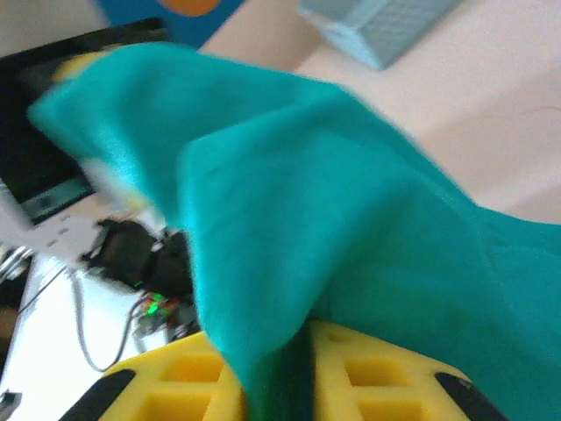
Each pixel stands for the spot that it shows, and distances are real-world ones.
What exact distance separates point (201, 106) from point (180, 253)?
1.557ft

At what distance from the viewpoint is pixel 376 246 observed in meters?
0.094

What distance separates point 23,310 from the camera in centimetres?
90.5

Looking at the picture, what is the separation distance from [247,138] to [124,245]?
1.328 feet

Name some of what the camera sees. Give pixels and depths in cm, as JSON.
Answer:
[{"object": "t-shirt", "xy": [350, 192], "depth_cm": 8.6}]

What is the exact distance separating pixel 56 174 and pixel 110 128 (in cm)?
7.2

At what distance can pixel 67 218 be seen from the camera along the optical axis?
0.412m

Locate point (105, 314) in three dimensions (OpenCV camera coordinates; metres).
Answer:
(-0.318, 0.191, 0.629)

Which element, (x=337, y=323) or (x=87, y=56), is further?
(x=87, y=56)

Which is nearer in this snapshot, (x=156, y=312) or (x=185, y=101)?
(x=185, y=101)

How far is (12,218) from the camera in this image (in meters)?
0.376

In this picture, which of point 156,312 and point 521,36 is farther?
point 156,312

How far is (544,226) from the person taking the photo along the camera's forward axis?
10.30 inches

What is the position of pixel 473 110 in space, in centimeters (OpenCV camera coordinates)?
(21.1, -10.9, 37.0)

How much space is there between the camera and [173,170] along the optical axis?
0.093 m

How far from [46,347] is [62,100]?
802 mm

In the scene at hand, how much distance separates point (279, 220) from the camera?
79 millimetres

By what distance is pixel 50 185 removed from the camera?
145mm
